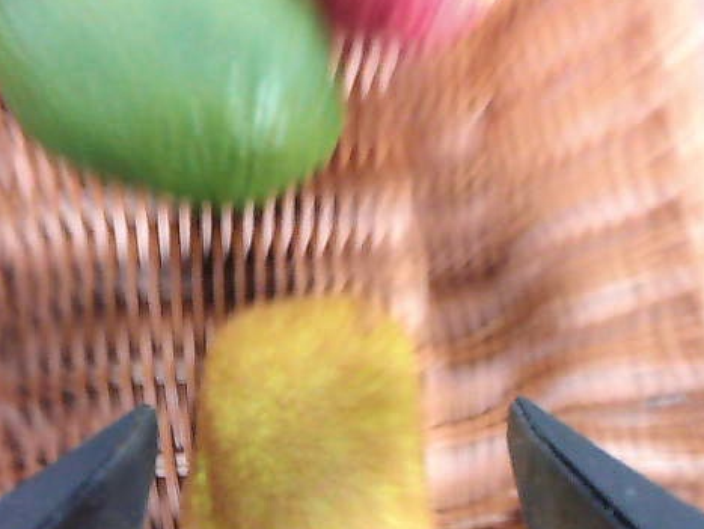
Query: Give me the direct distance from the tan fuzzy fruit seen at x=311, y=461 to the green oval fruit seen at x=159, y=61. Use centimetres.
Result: 8.6 centimetres
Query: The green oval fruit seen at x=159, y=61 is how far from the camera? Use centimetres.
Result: 13.6 centimetres
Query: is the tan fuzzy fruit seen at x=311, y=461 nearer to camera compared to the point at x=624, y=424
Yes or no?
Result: Yes
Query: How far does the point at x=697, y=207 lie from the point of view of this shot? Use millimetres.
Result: 148 millimetres
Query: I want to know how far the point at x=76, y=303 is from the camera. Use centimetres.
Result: 17.5 centimetres
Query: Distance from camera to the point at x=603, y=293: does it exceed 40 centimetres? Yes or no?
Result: No
